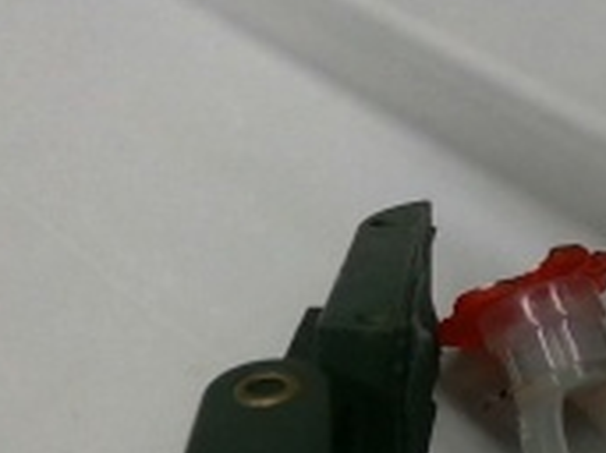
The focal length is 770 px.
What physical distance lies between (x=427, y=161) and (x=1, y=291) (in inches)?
2.79

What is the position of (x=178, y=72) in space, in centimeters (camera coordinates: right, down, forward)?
(-2.2, -2.9, 15.1)

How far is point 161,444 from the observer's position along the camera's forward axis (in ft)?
0.38

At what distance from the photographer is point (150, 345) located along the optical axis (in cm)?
12.4

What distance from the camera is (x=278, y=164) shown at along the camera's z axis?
5.29 inches

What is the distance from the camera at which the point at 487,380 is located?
106mm

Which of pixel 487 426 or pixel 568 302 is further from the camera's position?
pixel 487 426

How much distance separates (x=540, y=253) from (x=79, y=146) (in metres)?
0.08

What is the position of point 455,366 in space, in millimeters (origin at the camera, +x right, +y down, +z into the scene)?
(21, 20, 107)

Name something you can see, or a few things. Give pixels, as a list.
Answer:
- small ring [561,366]

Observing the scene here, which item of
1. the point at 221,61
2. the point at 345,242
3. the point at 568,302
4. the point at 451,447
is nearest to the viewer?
the point at 568,302

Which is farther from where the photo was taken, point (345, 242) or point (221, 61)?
point (221, 61)

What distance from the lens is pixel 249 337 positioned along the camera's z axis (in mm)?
120

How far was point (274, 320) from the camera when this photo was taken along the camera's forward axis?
12.0 cm

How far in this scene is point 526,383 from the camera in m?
0.09

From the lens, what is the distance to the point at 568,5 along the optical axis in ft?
0.45

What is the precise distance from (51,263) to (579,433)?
88 millimetres

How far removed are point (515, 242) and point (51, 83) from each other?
0.307 ft
